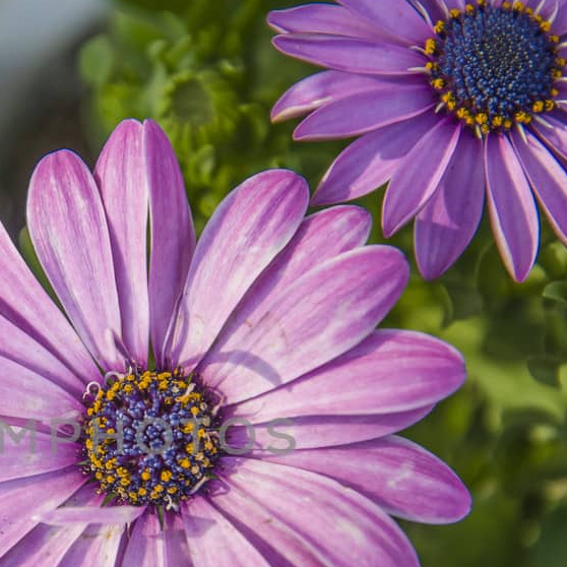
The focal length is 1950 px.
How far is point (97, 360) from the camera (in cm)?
21.0
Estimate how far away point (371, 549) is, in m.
0.189
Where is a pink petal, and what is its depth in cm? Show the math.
Position in the image: (127, 230)
Edges: (123, 123), (136, 363)
Apparent span = √((136 − 123)² + (363 − 123)²) = 240 px
Actual span ≈ 2.4 cm
Depth = focal length × actual span ÷ apparent span = 1950 × 2.4 ÷ 240 = 19.5 cm
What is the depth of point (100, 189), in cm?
19.8
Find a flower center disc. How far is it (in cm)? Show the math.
Position in the image: (149, 438)
Edges: (133, 370), (168, 507)
Apparent span = √((168 − 133)² + (507 − 370)²) = 141 px
Actual span ≈ 1.5 cm
Depth = focal length × actual span ÷ apparent span = 1950 × 1.5 ÷ 141 = 20.7 cm
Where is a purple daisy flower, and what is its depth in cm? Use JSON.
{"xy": [160, 444], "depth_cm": 20.5}
